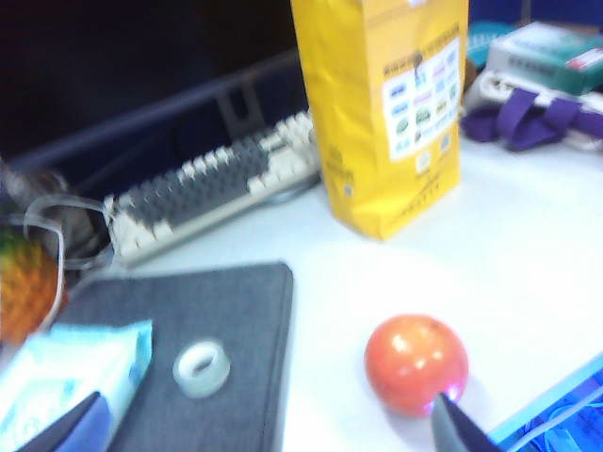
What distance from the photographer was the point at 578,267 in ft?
1.359

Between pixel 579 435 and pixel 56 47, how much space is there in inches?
25.02

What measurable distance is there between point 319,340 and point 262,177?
28.2 cm

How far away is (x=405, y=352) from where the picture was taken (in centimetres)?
30.5

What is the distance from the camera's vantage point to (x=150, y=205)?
610 mm

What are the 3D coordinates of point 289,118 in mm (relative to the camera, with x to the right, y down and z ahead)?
(-33, -183, 716)

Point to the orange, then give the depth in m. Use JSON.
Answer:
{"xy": [415, 363], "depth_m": 0.299}

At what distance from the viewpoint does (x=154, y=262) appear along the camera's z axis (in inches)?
22.99

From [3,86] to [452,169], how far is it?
1.691ft

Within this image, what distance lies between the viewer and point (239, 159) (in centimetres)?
64.8

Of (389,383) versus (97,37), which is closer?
(389,383)

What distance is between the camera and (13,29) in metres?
0.430

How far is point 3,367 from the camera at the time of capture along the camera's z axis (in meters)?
0.463

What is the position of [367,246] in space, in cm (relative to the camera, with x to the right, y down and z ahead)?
(7.0, 2.3, 50.9)

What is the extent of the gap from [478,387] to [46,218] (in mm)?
528

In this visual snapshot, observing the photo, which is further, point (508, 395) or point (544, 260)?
point (544, 260)

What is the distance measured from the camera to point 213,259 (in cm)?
55.8
